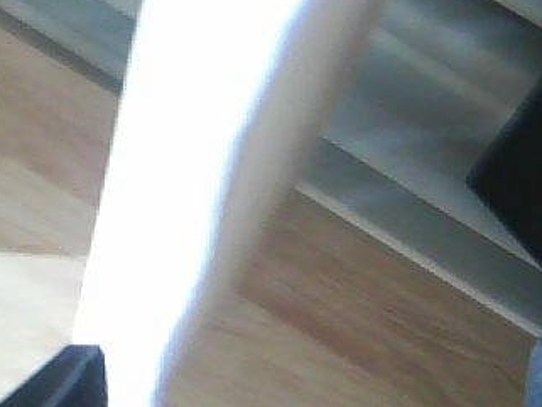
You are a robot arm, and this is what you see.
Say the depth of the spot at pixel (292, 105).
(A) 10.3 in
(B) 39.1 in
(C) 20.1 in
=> (A)
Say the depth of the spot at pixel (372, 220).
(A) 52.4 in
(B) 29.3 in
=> (B)
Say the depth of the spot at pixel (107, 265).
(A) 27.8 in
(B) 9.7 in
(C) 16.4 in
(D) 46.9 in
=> (B)
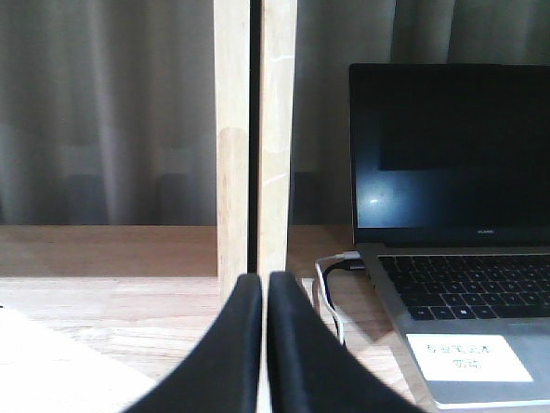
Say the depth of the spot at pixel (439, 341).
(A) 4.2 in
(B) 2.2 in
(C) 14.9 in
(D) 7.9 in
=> (C)
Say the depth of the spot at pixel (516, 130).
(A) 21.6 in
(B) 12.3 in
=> (A)
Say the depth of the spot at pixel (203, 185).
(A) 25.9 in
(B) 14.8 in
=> (A)
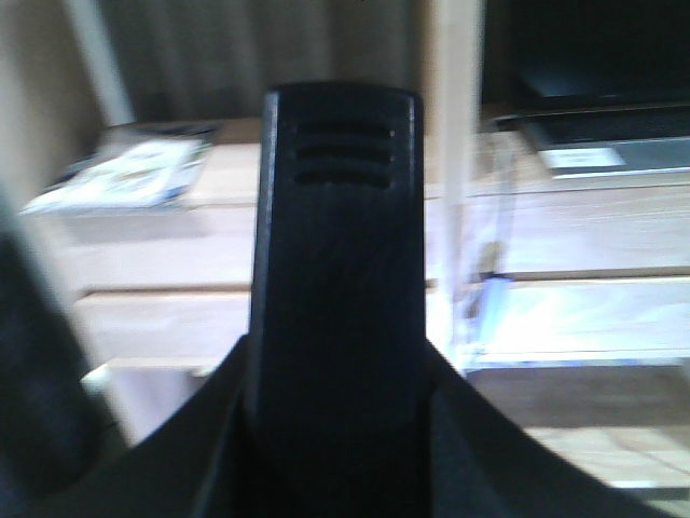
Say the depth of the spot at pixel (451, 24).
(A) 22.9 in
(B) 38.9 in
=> (A)
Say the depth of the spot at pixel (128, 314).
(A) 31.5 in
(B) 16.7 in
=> (A)
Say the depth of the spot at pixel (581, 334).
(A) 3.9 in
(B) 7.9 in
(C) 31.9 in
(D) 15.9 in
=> (C)
